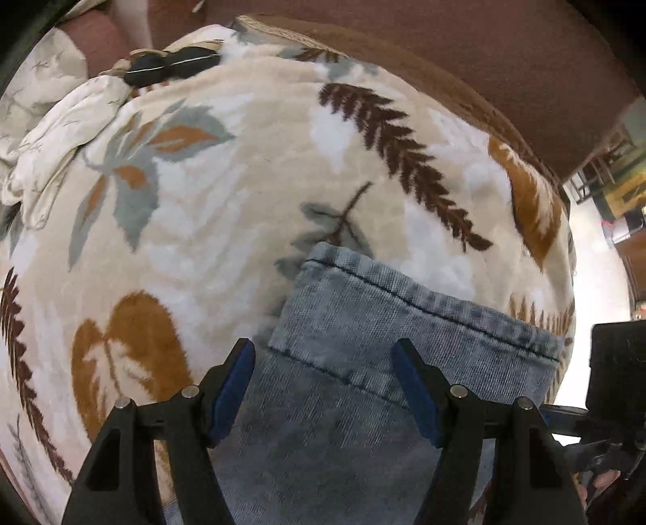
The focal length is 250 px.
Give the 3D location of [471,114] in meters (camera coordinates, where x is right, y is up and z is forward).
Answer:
(0.204, 0.224, 0.237)

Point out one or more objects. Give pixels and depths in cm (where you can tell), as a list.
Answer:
- leaf-patterned fleece blanket [210,226]: 14.0 cm
- crumpled cream sheet [53,133]

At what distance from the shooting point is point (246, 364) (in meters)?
0.099

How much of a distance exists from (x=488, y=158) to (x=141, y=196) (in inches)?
11.35

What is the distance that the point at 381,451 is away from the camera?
107 millimetres

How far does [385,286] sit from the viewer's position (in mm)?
128

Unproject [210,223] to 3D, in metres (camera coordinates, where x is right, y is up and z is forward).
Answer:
(-0.069, 0.034, 0.141)

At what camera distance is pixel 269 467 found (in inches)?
4.14

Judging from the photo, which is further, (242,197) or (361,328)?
(242,197)

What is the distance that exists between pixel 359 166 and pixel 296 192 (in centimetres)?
5.4

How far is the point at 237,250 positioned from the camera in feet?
0.460

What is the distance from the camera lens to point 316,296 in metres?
0.128

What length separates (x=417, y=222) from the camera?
0.167 metres

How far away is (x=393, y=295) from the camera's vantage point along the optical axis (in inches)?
4.98

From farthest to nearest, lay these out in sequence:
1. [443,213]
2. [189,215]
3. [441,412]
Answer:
[443,213] → [189,215] → [441,412]

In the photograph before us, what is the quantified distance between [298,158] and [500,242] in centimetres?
18.2

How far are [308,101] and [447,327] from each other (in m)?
0.204

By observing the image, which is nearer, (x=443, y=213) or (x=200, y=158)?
(x=200, y=158)
